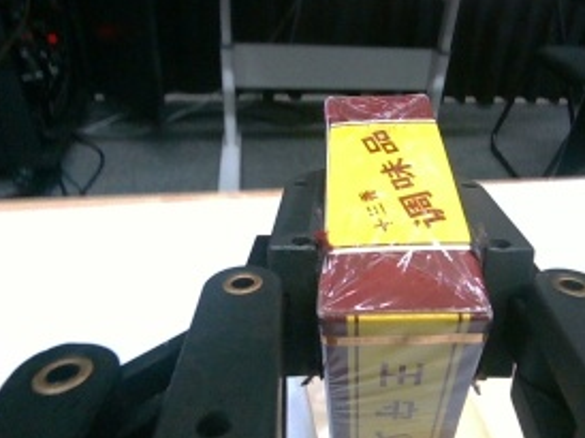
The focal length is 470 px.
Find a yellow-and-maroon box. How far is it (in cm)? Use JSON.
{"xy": [404, 308], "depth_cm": 6.8}
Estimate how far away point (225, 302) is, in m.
0.069
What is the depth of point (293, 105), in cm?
216.7
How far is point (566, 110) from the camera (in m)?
2.352
